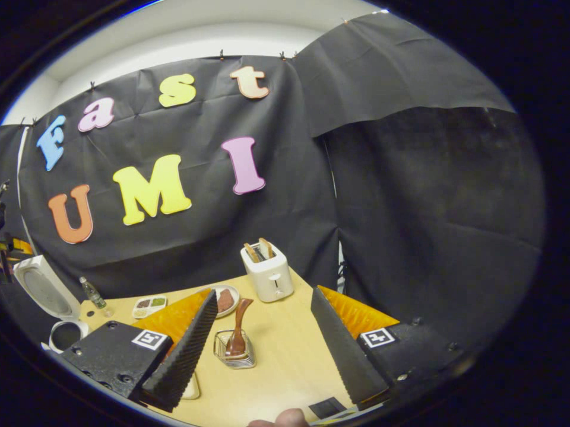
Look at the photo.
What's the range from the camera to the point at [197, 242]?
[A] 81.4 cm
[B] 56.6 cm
[A] 81.4 cm
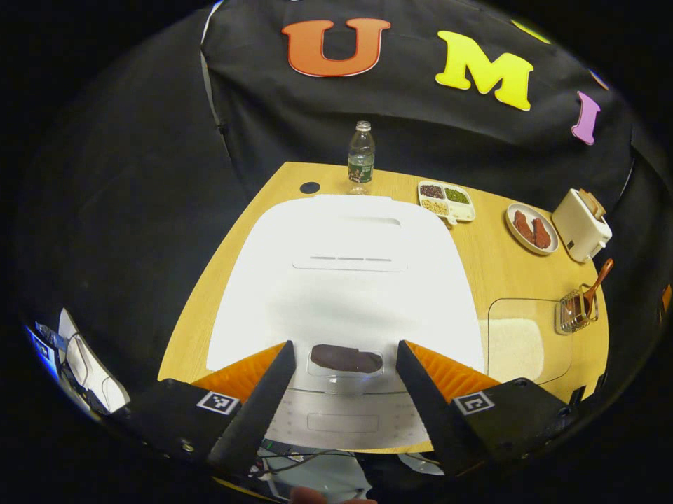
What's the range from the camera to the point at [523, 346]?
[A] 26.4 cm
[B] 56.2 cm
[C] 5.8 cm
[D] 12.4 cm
[A] 26.4 cm
